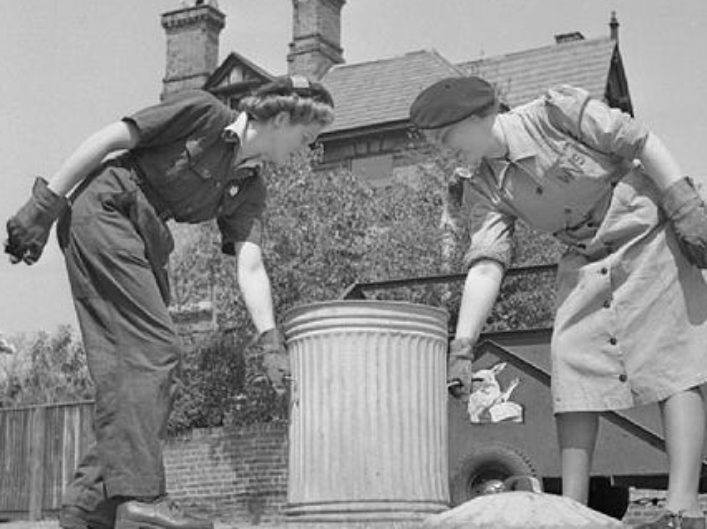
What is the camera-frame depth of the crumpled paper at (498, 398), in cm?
564.1
